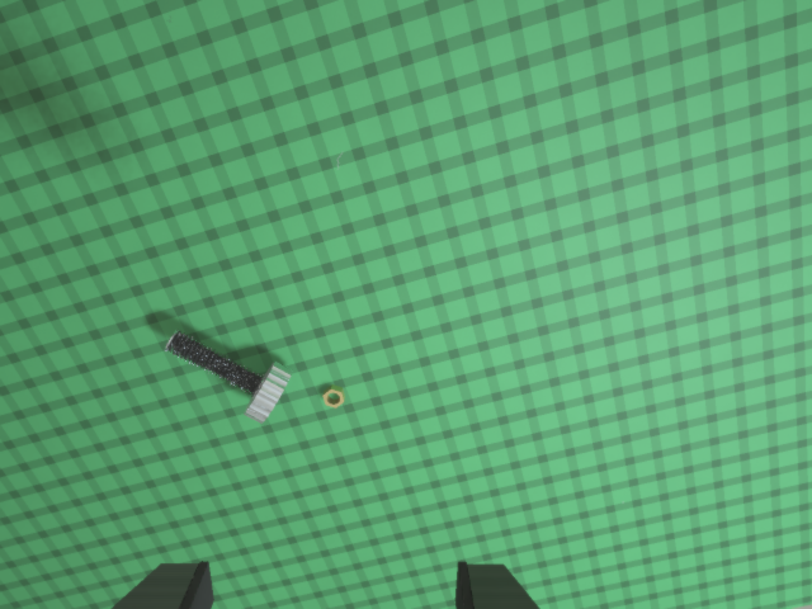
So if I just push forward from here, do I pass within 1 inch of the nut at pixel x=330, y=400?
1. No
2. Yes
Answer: 1.
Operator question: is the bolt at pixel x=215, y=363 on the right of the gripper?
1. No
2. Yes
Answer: 1.
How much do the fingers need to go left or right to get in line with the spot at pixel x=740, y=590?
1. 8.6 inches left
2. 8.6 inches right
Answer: 2.
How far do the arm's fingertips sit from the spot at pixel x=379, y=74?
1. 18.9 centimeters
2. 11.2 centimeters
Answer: 1.
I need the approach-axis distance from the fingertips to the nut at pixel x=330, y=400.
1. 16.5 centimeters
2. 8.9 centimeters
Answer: 1.
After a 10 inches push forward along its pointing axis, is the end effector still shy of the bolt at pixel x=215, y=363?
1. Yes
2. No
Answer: 2.
